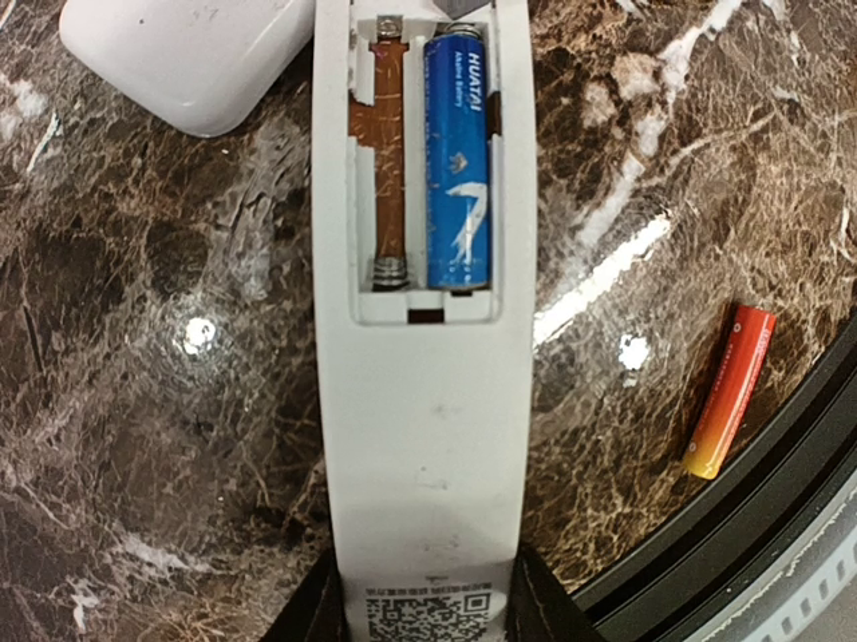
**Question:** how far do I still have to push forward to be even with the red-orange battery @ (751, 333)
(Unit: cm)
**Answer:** 1.7

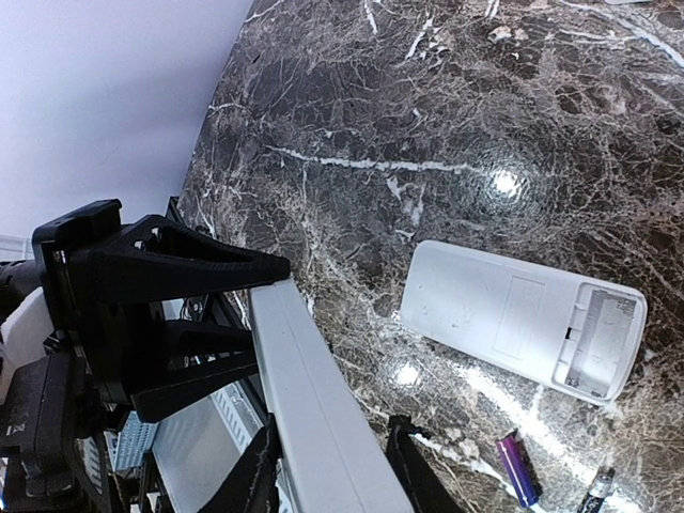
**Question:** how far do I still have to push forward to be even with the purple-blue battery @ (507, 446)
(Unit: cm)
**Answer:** 3.9

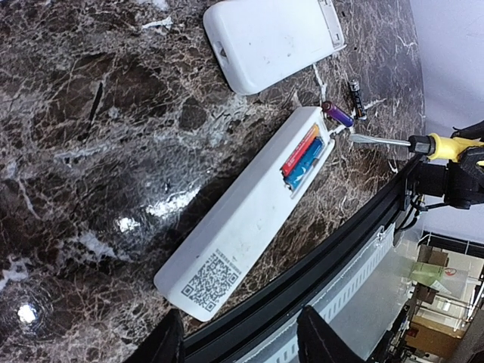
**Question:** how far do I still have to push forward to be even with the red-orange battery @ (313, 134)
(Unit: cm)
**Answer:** 9.9

